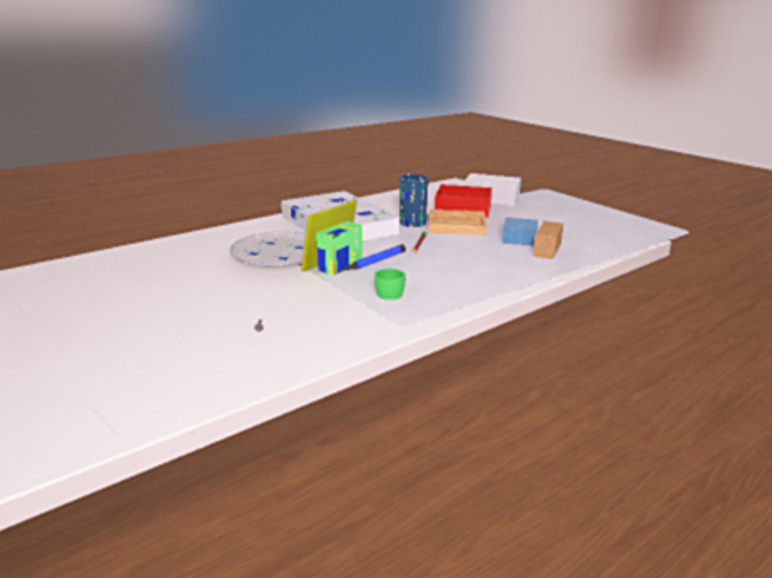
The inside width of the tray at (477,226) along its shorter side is 82mm.
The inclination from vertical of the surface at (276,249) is 90 degrees.
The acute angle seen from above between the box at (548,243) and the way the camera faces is 22 degrees.
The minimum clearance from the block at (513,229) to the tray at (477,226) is 32mm.
